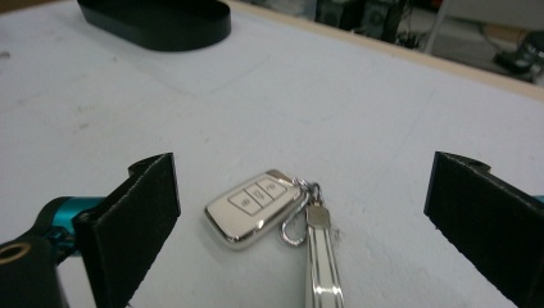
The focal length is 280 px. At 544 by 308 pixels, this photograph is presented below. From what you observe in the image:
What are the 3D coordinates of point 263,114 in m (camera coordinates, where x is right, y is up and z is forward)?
(-0.008, 0.040, 0.291)

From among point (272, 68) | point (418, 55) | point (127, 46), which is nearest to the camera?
point (272, 68)

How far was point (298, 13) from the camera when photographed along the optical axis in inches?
95.54

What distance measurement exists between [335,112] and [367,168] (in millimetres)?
81

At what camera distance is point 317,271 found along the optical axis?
0.16 m

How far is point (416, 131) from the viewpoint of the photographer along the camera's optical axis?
10.74 inches

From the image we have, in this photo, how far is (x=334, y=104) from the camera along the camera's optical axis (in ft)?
1.00

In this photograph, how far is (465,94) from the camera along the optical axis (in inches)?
12.63

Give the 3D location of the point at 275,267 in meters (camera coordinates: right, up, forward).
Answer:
(0.002, -0.073, 0.178)

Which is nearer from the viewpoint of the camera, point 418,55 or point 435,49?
point 418,55

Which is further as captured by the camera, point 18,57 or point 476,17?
point 476,17

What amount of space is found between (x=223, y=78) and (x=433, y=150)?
0.24 m

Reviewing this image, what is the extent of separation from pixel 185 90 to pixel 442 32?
2280 mm

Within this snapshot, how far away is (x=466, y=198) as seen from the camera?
0.258 feet

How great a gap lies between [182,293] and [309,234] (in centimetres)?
8.5

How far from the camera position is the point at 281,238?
19.2 cm

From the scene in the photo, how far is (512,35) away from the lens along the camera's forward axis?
5.878 ft

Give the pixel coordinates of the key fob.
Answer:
(255, 207)
